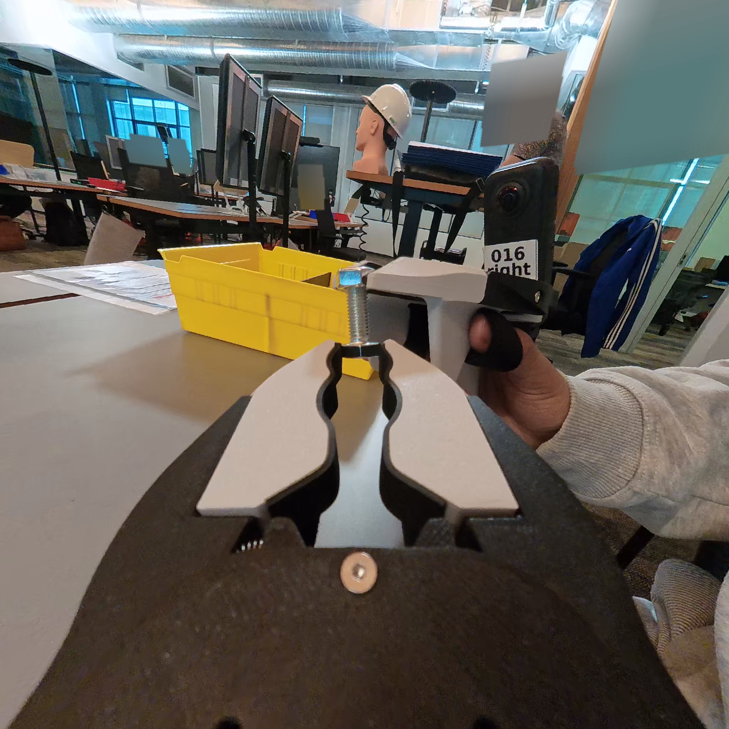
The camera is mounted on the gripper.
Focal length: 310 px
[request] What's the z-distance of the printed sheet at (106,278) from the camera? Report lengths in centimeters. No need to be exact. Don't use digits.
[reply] Fifty-seven centimetres
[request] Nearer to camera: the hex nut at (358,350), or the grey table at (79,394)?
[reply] The hex nut
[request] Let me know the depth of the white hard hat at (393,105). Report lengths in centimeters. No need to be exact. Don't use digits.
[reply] One hundred forty-three centimetres
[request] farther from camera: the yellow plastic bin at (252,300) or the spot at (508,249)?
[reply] The yellow plastic bin at (252,300)
